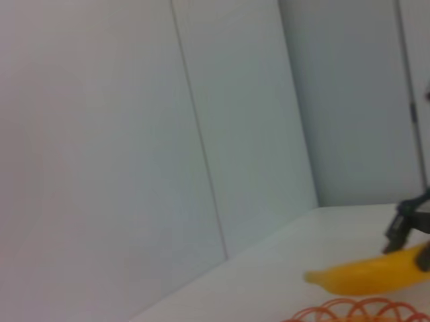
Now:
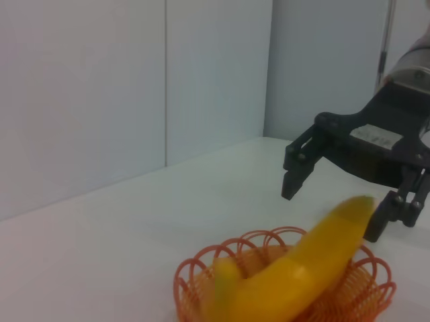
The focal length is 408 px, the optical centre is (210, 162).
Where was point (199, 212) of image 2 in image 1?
[262, 298]
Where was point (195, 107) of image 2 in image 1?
[243, 197]
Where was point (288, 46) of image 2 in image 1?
[319, 120]
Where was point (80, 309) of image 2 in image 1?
out of view
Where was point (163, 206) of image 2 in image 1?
[229, 299]
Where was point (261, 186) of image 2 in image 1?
[320, 260]
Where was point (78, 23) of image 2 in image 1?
[127, 157]
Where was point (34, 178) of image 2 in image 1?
[112, 295]
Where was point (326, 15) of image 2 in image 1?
[346, 85]
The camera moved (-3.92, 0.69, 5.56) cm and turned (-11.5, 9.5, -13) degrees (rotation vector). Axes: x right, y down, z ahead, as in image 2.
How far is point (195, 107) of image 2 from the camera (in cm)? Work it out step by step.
In image 1: (243, 197)
Lens distortion: small
Corrected for the turn = (243, 197) rotated by (11.5, -9.5, 13) degrees = (176, 114)
Parallax in x = 176 - 195 = -19 px
Pixels from centre = 176 - 210 = -34 px
Depth = (focal length · move right - pixels from centre · move ahead) / parallax = (408 · (-3.92) - (-34) · 5.56) / (-19) = (-1599.36 - (-189.04)) / (-19) = -1410.32 / (-19) = 74.2 cm
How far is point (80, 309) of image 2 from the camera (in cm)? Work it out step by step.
In image 1: out of view, so can't triangulate
Estimated depth ≈ 33.2 cm
